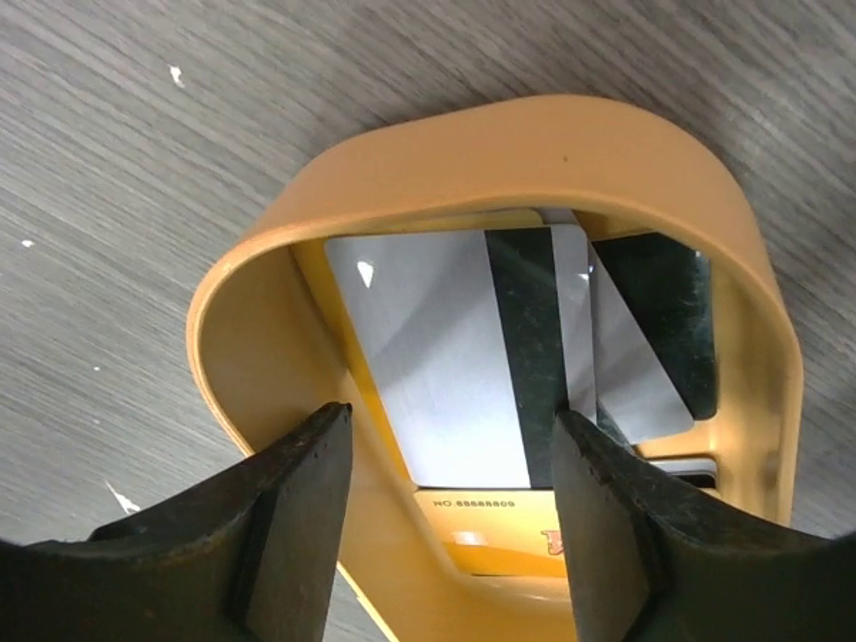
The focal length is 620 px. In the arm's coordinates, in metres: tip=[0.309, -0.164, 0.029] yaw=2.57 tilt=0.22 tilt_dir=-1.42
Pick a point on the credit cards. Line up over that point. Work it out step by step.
Credit cards: pixel (468, 357)
Spot straight below the gripper: (451, 408)
Error right in the picture ≈ 0.004 m
Error up in the picture ≈ 0.018 m
Picture right, in the arm's axes = (cos(yaw), sin(yaw)) = (cos(2.57), sin(2.57)) = (-0.841, 0.541)
Picture up, in the arm's axes = (-sin(yaw), cos(yaw)) = (-0.541, -0.841)
Move = error right × picture right + error up × picture up = 0.004 × (-0.841, 0.541) + 0.018 × (-0.541, -0.841) = (-0.013, -0.013) m
Target = tip + move = (0.309, -0.164) + (-0.013, -0.013) = (0.296, -0.177) m
Length of the move = √((-0.013)² + (-0.013)²) = 0.018 m
Lined up to begin with (within 0.02 m)? 0.018 < 0.02, so yes
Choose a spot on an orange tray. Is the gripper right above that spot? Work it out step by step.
Orange tray: pixel (497, 136)
Spot straight below the gripper: (451, 408)
Error right in the picture ≈ 0.010 m
Error up in the picture ≈ 0.074 m
Picture right, in the arm's axes = (cos(yaw), sin(yaw)) = (cos(2.57), sin(2.57)) = (-0.841, 0.541)
Picture up, in the arm's axes = (-sin(yaw), cos(yaw)) = (-0.541, -0.841)
Move = error right × picture right + error up × picture up = 0.010 × (-0.841, 0.541) + 0.074 × (-0.541, -0.841) = (-0.048, -0.057) m
Target = tip + move = (0.309, -0.164) + (-0.048, -0.057) = (0.261, -0.221) m
Length of the move = √((-0.048)² + (-0.057)²) = 0.075 m
Lined up (within 0.02 m)? 0.075 ≥ 0.02, so no
